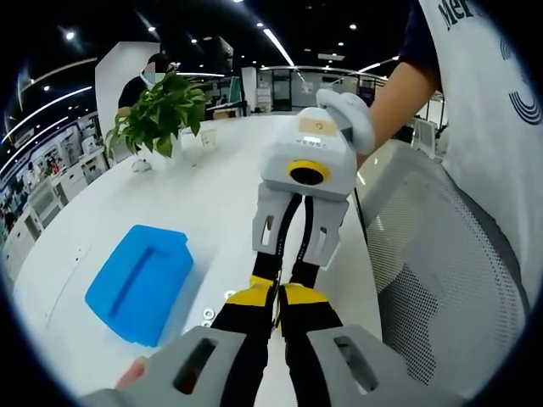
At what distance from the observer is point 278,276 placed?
0.510ft

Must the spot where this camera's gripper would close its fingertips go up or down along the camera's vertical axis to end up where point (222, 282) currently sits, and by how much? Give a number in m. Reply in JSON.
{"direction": "down", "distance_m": 0.046}

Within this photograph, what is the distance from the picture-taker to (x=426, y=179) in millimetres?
195

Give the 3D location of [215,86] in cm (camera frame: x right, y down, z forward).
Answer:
(-221.3, -439.1, 529.9)

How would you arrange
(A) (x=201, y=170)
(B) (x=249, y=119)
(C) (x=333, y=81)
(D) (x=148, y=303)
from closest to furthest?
(D) (x=148, y=303) → (A) (x=201, y=170) → (B) (x=249, y=119) → (C) (x=333, y=81)

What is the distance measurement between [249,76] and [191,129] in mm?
6543

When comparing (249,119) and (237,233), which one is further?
(249,119)

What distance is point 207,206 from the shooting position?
36.4cm

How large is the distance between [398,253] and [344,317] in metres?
0.131

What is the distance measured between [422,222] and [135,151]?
0.809 metres

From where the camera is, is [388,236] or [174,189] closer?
[388,236]

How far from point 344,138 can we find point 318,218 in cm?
7.2

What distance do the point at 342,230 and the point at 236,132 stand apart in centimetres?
87.9

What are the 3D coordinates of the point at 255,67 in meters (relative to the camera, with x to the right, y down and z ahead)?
(-0.688, -4.943, 5.033)

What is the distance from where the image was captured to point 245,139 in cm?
81.0

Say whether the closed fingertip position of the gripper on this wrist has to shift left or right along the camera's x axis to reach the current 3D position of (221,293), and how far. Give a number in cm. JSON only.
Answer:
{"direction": "left", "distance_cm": 7.2}

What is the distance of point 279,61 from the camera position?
466.3 cm

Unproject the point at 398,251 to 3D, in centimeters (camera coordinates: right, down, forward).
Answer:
(19.0, 7.2, 22.1)

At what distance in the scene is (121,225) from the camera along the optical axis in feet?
1.016

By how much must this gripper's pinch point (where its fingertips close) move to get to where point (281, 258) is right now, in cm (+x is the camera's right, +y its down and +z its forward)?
(0.2, -1.1, 3.8)

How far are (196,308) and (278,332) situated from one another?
10.6 cm

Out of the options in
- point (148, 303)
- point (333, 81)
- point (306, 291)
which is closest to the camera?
point (306, 291)

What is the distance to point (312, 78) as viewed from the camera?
5.015m

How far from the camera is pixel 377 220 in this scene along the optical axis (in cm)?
28.6

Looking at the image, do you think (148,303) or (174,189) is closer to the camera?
(148,303)

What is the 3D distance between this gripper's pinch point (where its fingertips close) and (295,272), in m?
0.031

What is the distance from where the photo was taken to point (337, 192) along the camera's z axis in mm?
134
